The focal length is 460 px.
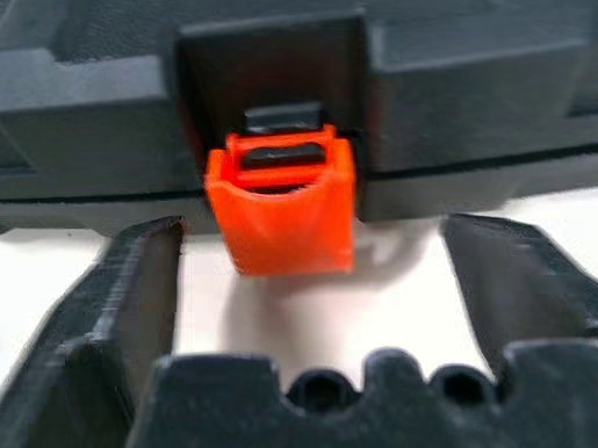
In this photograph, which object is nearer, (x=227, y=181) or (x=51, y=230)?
(x=227, y=181)

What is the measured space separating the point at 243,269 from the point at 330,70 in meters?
0.049

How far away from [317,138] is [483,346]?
0.052 m

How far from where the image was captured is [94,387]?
2.36 inches

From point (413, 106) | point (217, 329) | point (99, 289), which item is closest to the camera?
point (99, 289)

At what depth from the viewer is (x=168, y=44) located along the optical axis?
8.4 cm

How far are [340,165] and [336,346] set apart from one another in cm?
5.0

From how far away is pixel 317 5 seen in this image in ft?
0.278

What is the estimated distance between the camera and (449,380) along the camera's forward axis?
0.190 ft

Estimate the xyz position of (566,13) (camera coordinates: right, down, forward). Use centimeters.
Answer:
(4.7, -3.7, 8.2)

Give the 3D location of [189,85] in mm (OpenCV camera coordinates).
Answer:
(-21, -27, 89)

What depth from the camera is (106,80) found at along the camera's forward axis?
0.273 feet

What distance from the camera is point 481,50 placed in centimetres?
8.1

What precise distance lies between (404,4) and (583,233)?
0.081 m

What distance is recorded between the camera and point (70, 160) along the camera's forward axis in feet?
0.313

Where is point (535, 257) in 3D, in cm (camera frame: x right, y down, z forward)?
(3.8, 0.5, 7.4)

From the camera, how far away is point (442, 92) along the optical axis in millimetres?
85

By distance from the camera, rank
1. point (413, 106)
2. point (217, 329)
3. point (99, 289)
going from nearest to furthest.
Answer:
point (99, 289) < point (413, 106) < point (217, 329)

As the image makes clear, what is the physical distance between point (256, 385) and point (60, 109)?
65mm

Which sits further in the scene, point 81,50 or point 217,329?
point 217,329

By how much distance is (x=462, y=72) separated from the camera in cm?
8.2

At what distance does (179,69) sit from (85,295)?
0.044 metres

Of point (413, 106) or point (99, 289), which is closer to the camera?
point (99, 289)
